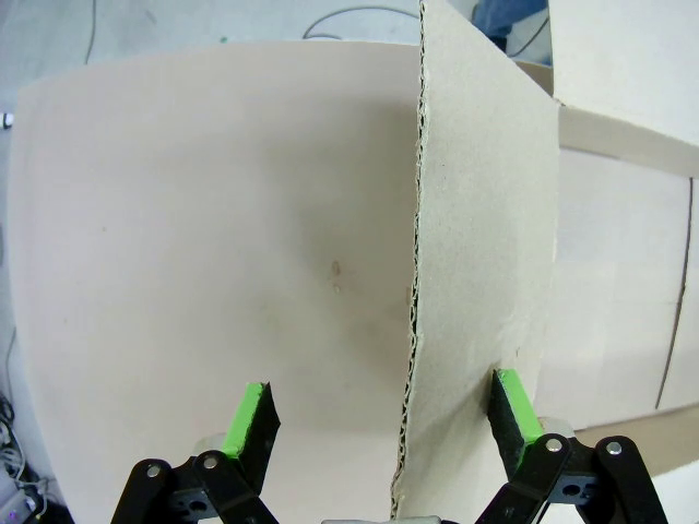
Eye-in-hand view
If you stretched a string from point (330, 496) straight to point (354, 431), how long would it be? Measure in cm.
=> 7.4 cm
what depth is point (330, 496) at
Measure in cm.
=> 31.4 cm
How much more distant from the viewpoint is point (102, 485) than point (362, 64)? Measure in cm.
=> 4.5 cm
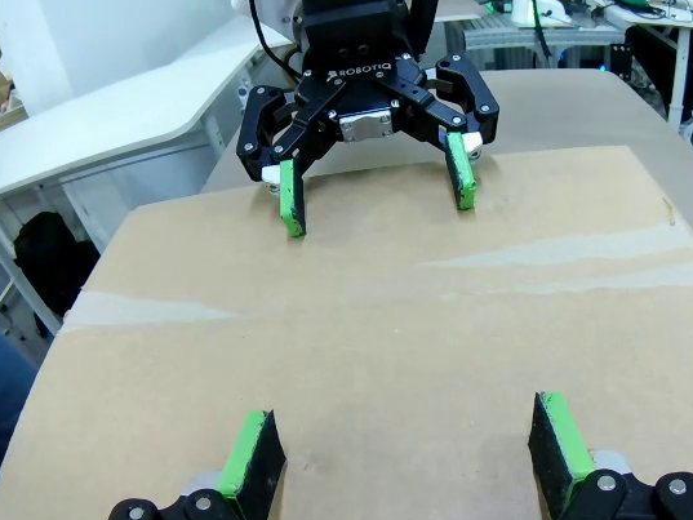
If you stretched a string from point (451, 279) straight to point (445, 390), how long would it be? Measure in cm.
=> 6.0 cm
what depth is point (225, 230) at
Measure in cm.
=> 27.5 cm
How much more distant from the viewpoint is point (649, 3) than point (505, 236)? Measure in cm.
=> 110.6 cm
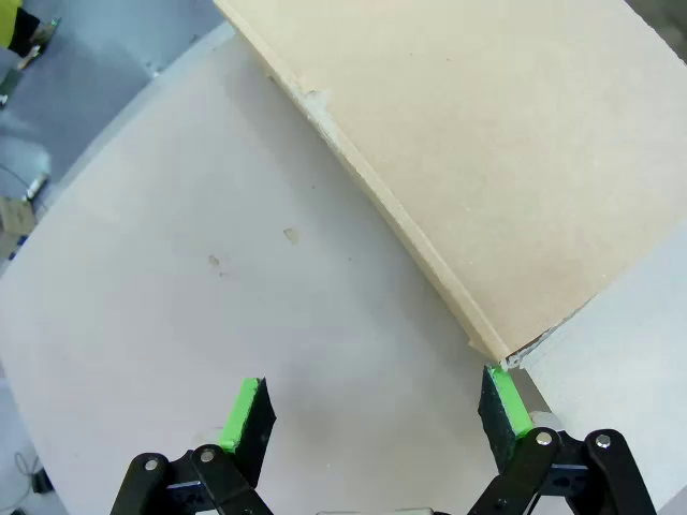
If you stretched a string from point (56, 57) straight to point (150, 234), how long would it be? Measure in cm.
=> 225.5 cm
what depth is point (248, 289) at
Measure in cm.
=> 26.1 cm
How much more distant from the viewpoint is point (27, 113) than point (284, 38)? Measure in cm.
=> 137.3 cm
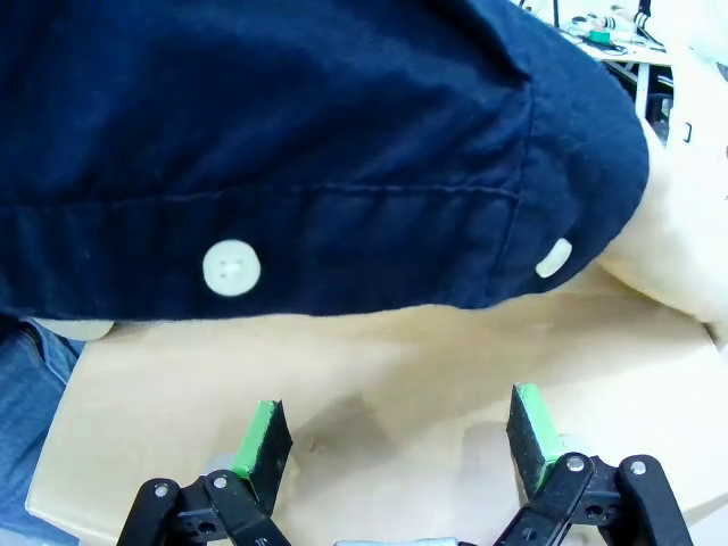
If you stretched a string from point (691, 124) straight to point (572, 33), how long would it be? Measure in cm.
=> 145.9 cm
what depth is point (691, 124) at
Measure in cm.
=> 46.7 cm
